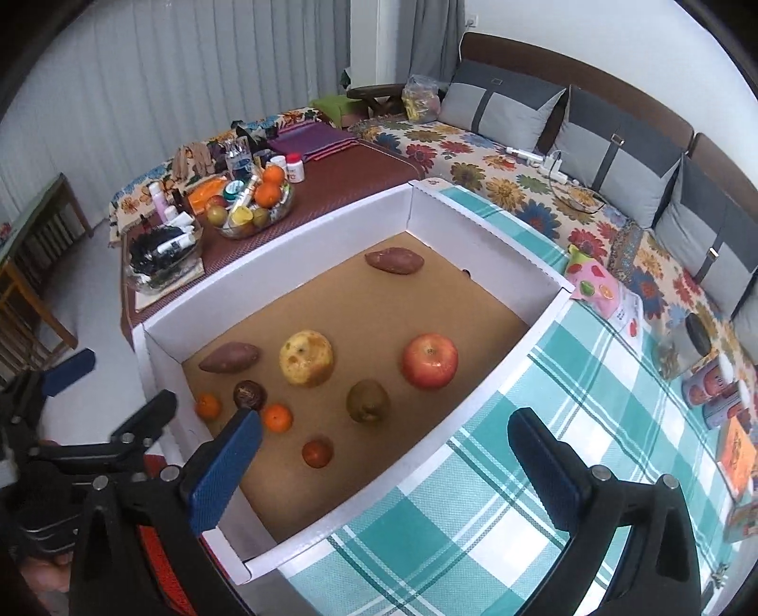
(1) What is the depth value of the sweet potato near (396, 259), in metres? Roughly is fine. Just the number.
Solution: 0.44
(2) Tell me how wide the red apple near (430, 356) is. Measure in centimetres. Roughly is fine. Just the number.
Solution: 6
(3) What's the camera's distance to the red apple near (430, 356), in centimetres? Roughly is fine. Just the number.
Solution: 32
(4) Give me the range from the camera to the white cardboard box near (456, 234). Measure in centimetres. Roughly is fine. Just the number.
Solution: 43
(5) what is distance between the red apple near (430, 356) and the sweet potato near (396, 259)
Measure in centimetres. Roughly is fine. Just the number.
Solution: 18
